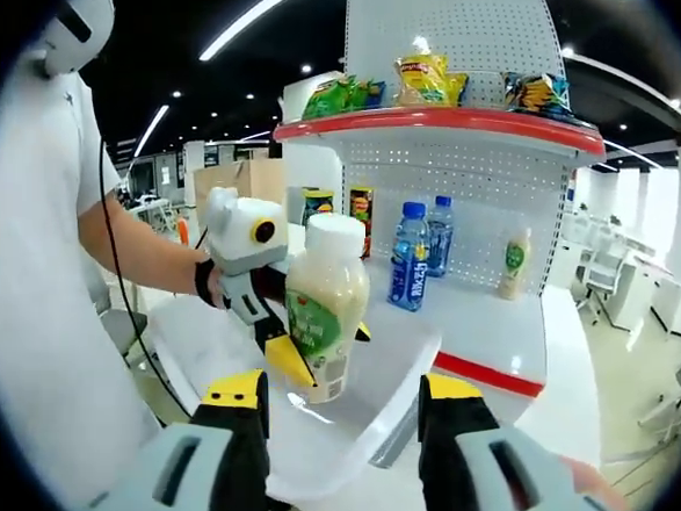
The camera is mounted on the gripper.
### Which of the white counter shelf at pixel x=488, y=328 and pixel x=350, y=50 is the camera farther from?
Pixel x=350, y=50.

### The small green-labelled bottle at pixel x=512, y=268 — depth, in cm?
Approximately 46.0 cm.

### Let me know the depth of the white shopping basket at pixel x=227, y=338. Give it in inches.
Approximately 18.7 in.

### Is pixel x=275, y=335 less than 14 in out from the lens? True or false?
True.

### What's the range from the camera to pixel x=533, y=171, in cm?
Approximately 44.1 cm.

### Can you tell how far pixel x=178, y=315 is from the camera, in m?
Approximately 0.378 m.

